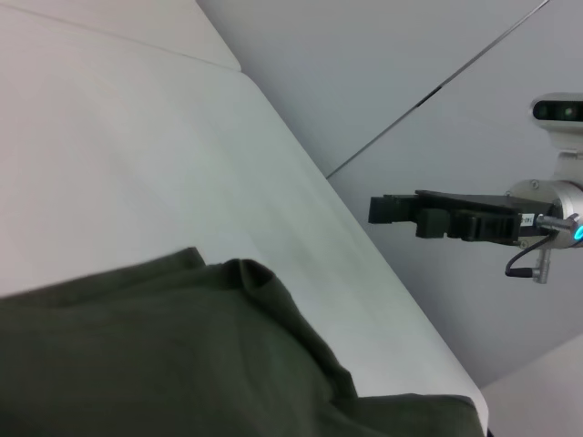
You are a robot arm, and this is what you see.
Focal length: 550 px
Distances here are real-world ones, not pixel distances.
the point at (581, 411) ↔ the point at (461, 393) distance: 20.1cm
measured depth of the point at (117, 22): 58.8cm
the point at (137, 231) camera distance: 38.7cm
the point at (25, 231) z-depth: 31.0cm
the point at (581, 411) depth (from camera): 76.4cm
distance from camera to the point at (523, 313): 76.8cm
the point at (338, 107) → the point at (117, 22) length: 34.7cm
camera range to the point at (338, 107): 82.2cm
